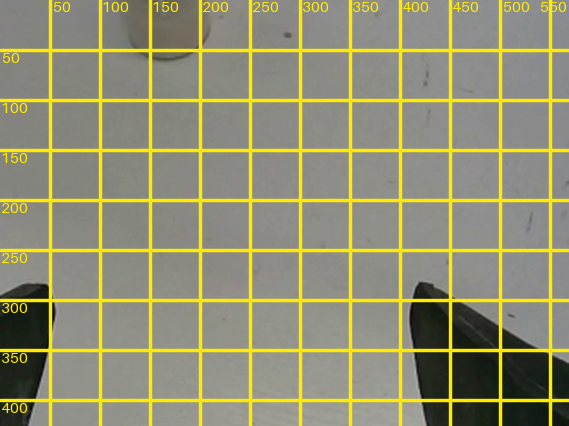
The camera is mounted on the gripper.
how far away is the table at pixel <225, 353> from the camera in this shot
0.421m
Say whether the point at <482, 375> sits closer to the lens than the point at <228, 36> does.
yes
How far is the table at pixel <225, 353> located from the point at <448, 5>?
0.327m
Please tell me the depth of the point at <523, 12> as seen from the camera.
0.538m
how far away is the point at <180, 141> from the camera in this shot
0.488m
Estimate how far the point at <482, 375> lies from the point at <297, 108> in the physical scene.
0.409m
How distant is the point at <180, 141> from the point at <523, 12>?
0.289m
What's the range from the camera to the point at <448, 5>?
0.541m
